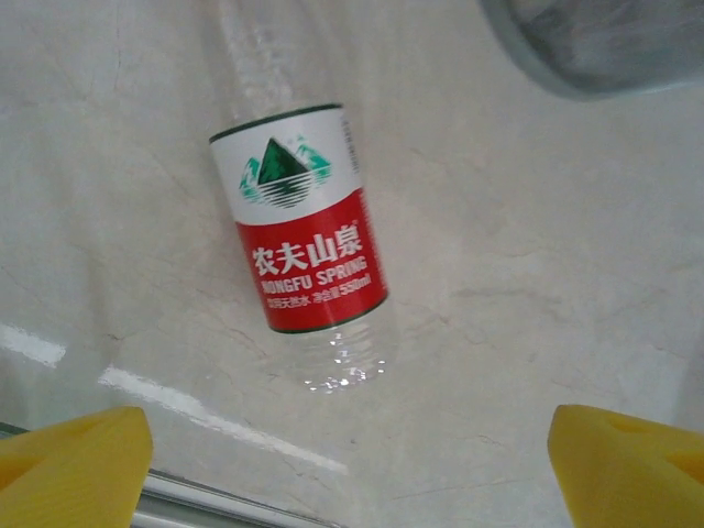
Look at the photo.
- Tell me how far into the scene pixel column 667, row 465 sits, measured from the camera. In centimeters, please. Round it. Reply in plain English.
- The depth of pixel column 667, row 465 is 6cm.
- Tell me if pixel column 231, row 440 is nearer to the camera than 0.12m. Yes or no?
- No
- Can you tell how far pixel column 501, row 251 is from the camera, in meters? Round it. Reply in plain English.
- The depth of pixel column 501, row 251 is 0.30m.
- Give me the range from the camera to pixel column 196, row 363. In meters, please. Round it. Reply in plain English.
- From the lens, pixel column 196, row 363 is about 0.23m away.
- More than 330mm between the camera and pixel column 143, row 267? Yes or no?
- No
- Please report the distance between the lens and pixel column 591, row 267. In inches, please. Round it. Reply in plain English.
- The distance between the lens and pixel column 591, row 267 is 13in.
